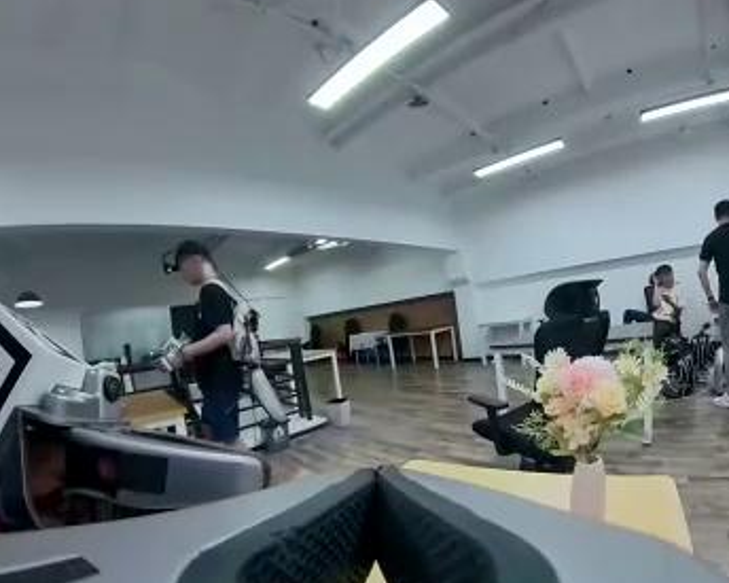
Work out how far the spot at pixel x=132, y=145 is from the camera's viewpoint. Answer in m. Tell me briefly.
The z-distance from the camera to the spot at pixel x=132, y=145 is 2.38 meters.

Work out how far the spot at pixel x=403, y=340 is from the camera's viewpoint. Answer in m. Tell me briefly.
The z-distance from the camera to the spot at pixel x=403, y=340 is 6.37 meters.

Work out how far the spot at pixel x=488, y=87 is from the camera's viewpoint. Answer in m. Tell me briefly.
The z-distance from the camera to the spot at pixel x=488, y=87 is 3.35 meters.

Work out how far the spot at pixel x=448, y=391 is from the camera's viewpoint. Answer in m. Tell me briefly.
The z-distance from the camera to the spot at pixel x=448, y=391 is 4.02 meters.

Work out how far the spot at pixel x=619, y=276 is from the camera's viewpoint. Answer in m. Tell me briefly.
The z-distance from the camera to the spot at pixel x=619, y=276 is 4.18 meters.

